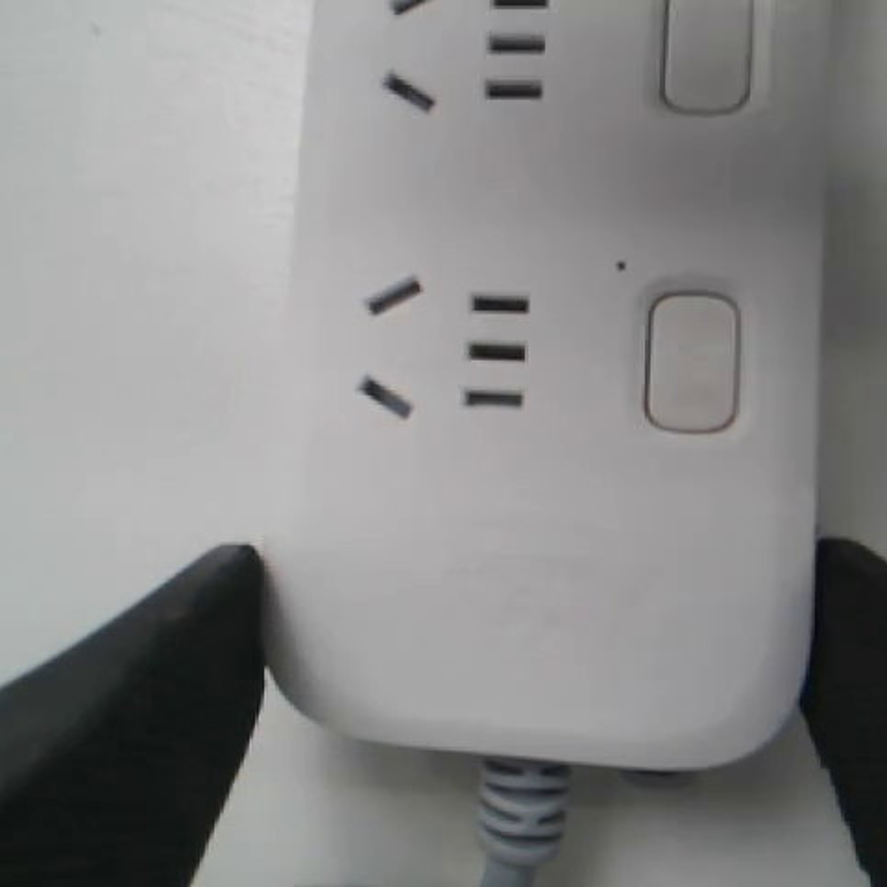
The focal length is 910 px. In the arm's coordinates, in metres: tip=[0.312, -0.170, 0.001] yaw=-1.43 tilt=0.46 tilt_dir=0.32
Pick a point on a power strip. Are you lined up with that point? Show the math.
Power strip: pixel (540, 546)
Going straight down, the gripper lands at: (539, 645)
Offset right in the picture ≈ 0.001 m
Offset up in the picture ≈ 0.014 m
Picture right, in the arm's axes = (cos(yaw), sin(yaw)) = (cos(-1.43), sin(-1.43)) = (0.140, -0.990)
Picture up, in the arm's axes = (-sin(yaw), cos(yaw)) = (0.990, 0.140)
Move = offset right × picture right + offset up × picture up = 0.001 × (0.140, -0.990) + 0.014 × (0.990, 0.140) = (0.014, 0.001) m
Target = tip + move = (0.312, -0.170) + (0.014, 0.001) = (0.326, -0.169) m
Length of the move = √(0.014² + 0.001²) = 0.014 m
Lined up (within 0.02 m)? 0.014 < 0.02, so yes
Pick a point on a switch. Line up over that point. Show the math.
Switch: pixel (708, 32)
Going straight down, the gripper lands at: (539, 645)
Offset right in the picture ≈ 0.023 m
Offset up in the picture ≈ 0.081 m
Picture right, in the arm's axes = (cos(yaw), sin(yaw)) = (cos(-1.43), sin(-1.43)) = (0.140, -0.990)
Picture up, in the arm's axes = (-sin(yaw), cos(yaw)) = (0.990, 0.140)
Move = offset right × picture right + offset up × picture up = 0.023 × (0.140, -0.990) + 0.081 × (0.990, 0.140) = (0.083, -0.011) m
Target = tip + move = (0.312, -0.170) + (0.083, -0.011) = (0.395, -0.181) m
Length of the move = √(0.083² + (-0.011)²) = 0.084 m
Already lined up (within 0.02 m)? 0.084 ≥ 0.02, so no
